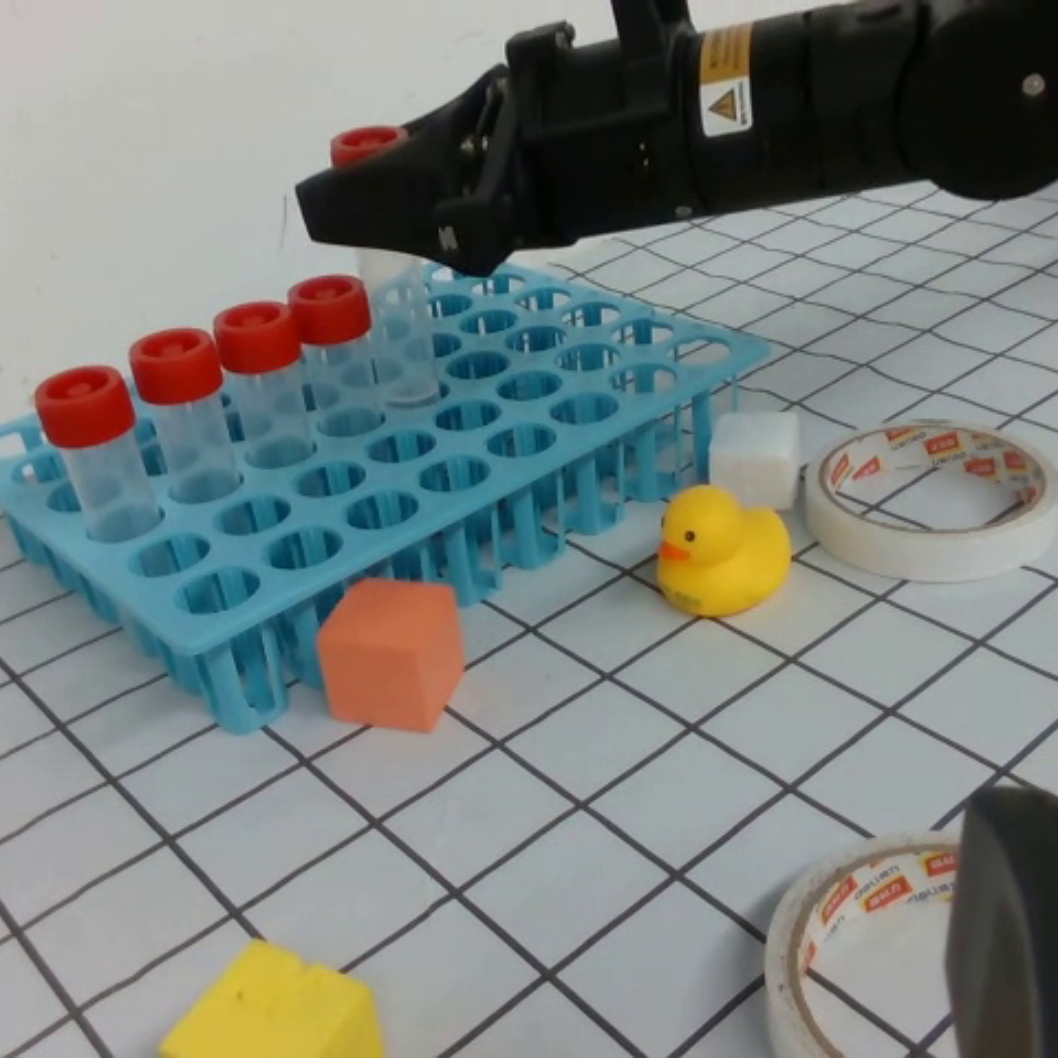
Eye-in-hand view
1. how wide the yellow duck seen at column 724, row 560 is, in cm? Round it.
5 cm.
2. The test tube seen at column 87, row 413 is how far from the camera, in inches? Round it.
18 in.
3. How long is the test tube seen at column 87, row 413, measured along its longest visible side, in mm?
63 mm.
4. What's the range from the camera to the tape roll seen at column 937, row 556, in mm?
484 mm.
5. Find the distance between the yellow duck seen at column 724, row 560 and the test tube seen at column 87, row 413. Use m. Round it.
0.22 m.
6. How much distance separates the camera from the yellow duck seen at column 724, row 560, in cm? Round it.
47 cm.
